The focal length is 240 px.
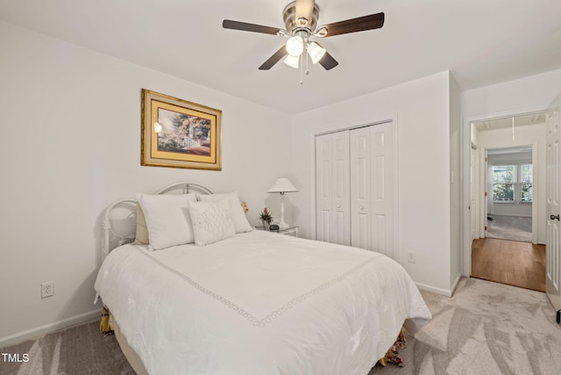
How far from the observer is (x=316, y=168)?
4.01 m

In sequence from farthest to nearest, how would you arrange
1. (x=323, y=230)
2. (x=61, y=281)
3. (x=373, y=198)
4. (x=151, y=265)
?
(x=323, y=230) > (x=373, y=198) > (x=61, y=281) > (x=151, y=265)

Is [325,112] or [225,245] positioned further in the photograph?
[325,112]

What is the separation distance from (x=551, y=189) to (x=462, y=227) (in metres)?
1.00

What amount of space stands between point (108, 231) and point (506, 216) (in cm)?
1183

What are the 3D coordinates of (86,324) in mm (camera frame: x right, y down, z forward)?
(-1725, 1215, 2164)

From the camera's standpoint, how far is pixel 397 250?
3.07 meters

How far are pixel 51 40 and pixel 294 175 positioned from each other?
326 cm

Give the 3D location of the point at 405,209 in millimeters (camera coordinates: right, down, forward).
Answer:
(1542, 270, 3006)

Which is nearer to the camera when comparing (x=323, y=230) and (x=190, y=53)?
(x=190, y=53)

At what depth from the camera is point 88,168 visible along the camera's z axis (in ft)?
7.29

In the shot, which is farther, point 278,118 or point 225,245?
point 278,118

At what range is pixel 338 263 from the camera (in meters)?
1.63

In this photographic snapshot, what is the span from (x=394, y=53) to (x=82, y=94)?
2910mm

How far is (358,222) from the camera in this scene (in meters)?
3.50

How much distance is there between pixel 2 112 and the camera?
1.86 m

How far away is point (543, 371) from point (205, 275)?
7.45 feet

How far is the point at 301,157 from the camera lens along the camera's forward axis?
415 centimetres

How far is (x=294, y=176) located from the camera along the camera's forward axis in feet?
14.0

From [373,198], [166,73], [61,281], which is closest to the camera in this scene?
[61,281]

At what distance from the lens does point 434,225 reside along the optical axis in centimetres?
278

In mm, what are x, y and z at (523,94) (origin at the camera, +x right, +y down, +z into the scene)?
(2873, -1098, 2877)

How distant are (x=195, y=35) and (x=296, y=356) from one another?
7.68ft
